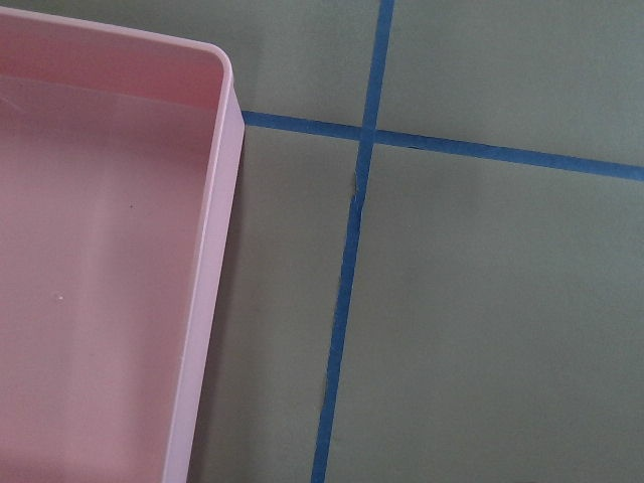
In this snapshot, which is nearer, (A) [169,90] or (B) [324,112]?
(A) [169,90]

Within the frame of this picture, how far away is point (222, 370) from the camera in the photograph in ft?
1.131

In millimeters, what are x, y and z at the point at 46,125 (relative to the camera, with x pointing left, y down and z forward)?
(202, -84, 339)

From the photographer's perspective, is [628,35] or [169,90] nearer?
[169,90]

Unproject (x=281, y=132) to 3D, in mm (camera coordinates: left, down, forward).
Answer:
(31, -79, 343)

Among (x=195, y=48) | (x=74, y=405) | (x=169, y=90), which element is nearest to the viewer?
(x=195, y=48)

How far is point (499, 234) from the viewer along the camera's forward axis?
345 millimetres

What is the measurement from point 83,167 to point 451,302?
0.945 ft

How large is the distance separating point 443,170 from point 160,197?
0.209 metres

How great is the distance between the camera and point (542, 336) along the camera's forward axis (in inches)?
13.62

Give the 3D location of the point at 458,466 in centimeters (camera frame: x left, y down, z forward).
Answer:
(-10.1, 16.9, 34.7)

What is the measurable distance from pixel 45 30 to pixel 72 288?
0.176m

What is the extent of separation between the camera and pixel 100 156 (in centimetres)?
33.9

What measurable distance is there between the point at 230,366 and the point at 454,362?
166mm

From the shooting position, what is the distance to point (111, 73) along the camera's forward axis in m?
0.305

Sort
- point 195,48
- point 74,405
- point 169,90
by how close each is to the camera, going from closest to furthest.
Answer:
1. point 195,48
2. point 169,90
3. point 74,405

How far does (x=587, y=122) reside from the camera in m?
0.344

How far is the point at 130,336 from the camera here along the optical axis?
1.120 ft

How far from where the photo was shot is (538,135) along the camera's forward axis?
1.129 feet

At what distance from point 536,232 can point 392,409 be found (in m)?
0.169

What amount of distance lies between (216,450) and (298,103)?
0.264 metres

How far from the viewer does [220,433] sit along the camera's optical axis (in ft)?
1.133
